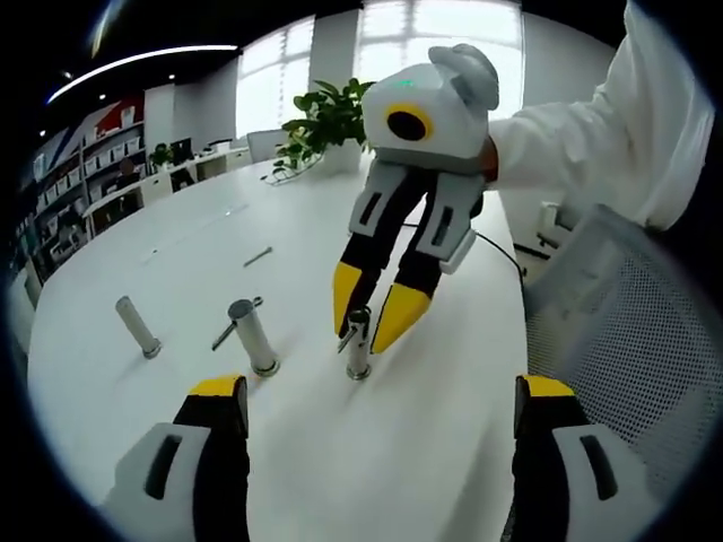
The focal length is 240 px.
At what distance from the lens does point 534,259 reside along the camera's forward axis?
1990 millimetres

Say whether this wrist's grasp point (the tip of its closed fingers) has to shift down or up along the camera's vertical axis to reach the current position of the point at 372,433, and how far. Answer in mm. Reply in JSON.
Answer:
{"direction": "down", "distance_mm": 49}

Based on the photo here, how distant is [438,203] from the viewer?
5.63 inches

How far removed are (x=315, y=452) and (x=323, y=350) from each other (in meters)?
0.089

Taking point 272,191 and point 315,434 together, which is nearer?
point 315,434

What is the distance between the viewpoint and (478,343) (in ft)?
0.683

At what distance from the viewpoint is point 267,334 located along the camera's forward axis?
0.200 metres

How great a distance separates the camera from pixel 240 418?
6.8cm

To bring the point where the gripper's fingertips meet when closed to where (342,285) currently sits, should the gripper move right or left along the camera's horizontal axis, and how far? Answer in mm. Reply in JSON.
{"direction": "left", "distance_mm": 26}

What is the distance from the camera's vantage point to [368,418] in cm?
14.7

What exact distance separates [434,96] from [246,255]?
1.024 feet

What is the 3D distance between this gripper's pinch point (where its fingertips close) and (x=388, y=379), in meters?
0.064

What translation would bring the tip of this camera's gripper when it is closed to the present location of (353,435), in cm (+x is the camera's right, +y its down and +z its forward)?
(-2.0, 4.9, 2.0)

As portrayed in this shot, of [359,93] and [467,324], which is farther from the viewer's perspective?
[359,93]

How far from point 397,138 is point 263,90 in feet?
12.731

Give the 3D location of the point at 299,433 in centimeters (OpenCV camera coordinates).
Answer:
(-5.3, 10.8, 13.2)

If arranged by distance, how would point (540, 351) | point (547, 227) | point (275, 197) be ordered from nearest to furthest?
point (540, 351) < point (275, 197) < point (547, 227)

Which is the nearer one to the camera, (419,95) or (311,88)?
(419,95)

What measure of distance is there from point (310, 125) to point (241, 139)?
3558mm

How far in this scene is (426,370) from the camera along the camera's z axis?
183mm

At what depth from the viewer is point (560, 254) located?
0.239 m

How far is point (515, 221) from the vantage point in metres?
2.075

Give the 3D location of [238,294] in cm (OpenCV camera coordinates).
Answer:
(-15.8, 2.1, 24.2)

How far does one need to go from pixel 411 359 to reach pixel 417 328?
0.126ft

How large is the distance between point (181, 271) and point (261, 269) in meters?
0.140

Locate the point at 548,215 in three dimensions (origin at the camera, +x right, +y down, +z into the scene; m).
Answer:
(1.430, -0.505, 1.578)

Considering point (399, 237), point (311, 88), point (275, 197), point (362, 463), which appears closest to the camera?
point (362, 463)
